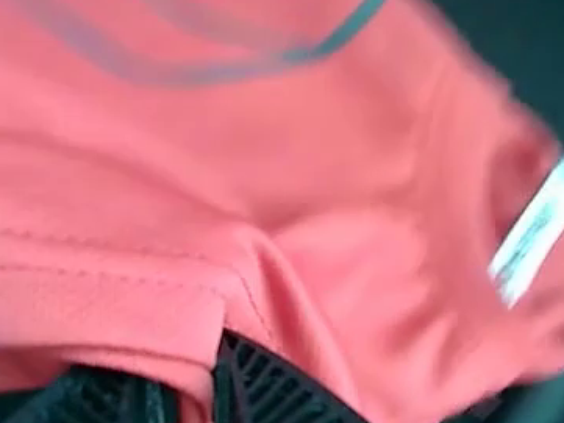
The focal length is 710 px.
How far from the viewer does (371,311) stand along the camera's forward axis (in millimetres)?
177

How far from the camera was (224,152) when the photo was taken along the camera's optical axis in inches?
6.69

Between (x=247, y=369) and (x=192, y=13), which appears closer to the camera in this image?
(x=247, y=369)

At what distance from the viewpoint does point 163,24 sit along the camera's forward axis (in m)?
0.17

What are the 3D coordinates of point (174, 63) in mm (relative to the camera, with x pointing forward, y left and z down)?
(168, 26, -35)

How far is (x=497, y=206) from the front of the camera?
0.20m

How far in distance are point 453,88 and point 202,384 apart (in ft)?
0.38

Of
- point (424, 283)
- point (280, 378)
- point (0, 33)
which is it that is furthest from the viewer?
point (424, 283)

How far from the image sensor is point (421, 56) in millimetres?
192

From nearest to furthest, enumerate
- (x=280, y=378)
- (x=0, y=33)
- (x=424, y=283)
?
(x=280, y=378) < (x=0, y=33) < (x=424, y=283)

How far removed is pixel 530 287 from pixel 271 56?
3.75 inches

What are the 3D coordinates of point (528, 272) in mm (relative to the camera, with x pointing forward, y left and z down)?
(201, -67, 17)

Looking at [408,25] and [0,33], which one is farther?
[408,25]

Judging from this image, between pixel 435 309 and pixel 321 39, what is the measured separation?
75 millimetres

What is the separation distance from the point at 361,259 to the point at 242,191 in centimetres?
3.5

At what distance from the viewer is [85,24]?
0.16 m

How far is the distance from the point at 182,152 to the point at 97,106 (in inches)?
0.86

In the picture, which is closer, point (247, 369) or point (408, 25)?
point (247, 369)

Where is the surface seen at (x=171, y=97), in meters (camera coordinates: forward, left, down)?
(0.167, 0.026, -0.027)

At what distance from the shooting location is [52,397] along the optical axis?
0.332 ft

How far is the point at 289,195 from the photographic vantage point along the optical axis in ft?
0.57

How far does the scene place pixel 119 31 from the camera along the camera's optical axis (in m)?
0.16
